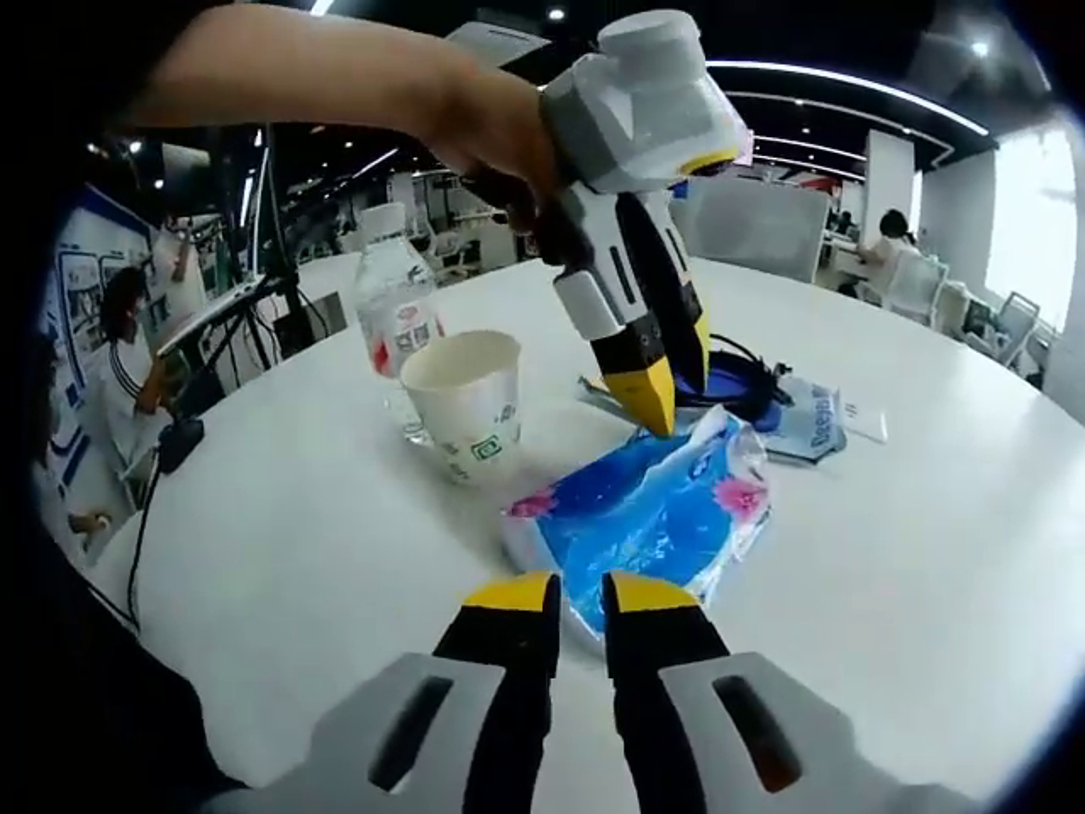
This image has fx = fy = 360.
Out of the blue tissue pack seen at (x=672, y=507) and the white paper cup seen at (x=480, y=441), which is closer in?
(A) the blue tissue pack
(B) the white paper cup

(A) the blue tissue pack

Give the true size of the white paper cup seen at (x=480, y=441) along its longest axis.
(A) 10 centimetres
(B) 16 centimetres

(A) 10 centimetres

